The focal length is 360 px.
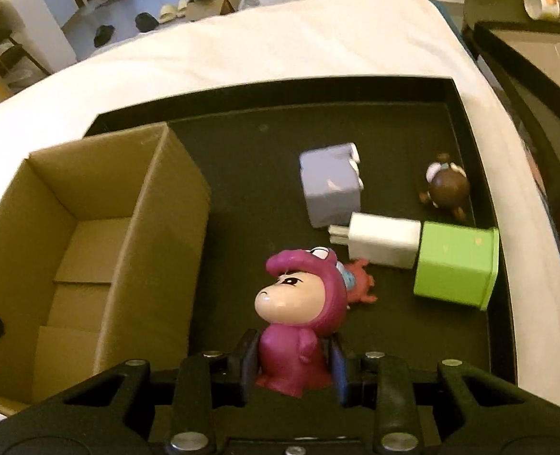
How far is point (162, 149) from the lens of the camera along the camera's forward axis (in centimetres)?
20.4

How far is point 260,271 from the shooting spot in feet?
0.821

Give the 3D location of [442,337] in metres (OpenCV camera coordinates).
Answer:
(0.100, 0.067, 0.197)

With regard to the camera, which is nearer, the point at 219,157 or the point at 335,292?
the point at 335,292

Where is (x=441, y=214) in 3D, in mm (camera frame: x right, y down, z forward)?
(118, -11, 245)

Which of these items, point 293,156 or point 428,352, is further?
point 293,156

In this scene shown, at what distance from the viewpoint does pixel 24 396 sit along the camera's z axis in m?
0.206

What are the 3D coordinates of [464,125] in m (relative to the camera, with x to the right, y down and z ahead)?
(0.149, -0.086, 0.258)

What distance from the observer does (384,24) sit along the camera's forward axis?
39.8 cm

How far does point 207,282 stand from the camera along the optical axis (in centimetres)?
25.4

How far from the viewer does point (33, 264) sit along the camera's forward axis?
249 millimetres

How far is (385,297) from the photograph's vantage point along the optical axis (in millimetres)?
219

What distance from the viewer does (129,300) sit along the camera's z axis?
0.166 metres

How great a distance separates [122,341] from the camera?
155mm

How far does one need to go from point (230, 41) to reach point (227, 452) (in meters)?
0.496

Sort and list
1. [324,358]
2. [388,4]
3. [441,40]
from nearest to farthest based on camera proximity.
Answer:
[324,358]
[441,40]
[388,4]

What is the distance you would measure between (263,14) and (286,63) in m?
0.166

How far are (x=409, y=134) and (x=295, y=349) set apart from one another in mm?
242

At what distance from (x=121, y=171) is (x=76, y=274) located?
0.099m

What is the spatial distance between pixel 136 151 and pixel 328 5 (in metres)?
0.393

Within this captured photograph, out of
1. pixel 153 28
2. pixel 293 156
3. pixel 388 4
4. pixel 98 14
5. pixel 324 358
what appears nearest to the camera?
pixel 324 358

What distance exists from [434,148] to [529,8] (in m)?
0.444

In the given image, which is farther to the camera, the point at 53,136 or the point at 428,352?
the point at 53,136
